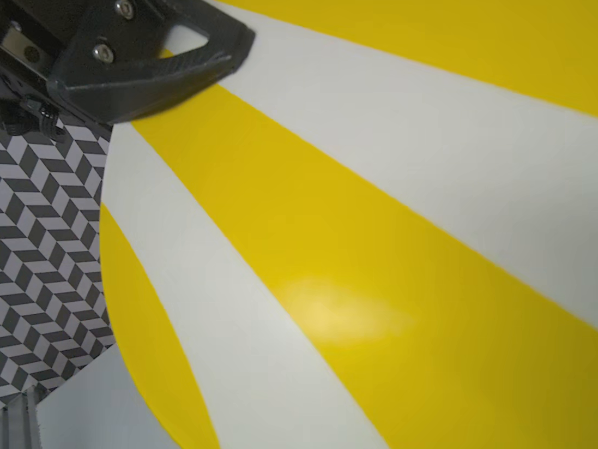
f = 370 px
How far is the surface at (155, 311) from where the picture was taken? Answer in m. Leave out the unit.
0.114
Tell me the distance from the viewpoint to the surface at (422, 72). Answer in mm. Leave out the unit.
97
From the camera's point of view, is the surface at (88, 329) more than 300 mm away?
Yes.
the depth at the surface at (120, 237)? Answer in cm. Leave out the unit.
13.7
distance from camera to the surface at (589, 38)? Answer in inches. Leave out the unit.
3.0
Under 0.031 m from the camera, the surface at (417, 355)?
No.
